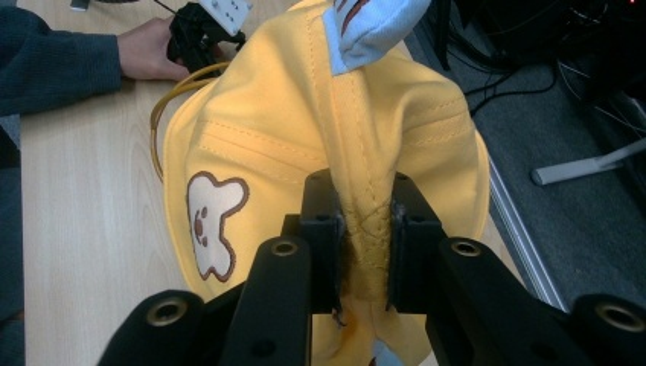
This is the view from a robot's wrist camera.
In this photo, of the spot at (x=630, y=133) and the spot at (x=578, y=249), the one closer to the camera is the spot at (x=578, y=249).
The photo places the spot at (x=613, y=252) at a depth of 1.3 m.
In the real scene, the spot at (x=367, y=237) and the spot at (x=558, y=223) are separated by 1.5 m, point to point.
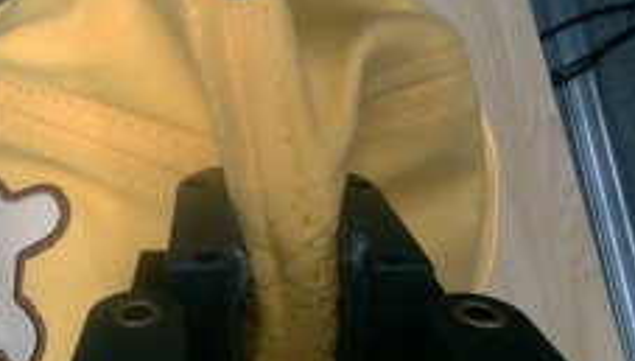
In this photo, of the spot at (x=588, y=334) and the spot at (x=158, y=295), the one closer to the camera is the spot at (x=158, y=295).
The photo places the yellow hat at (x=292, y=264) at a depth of 0.1 m.
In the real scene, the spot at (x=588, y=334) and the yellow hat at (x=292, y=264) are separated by 0.5 m, point to point.
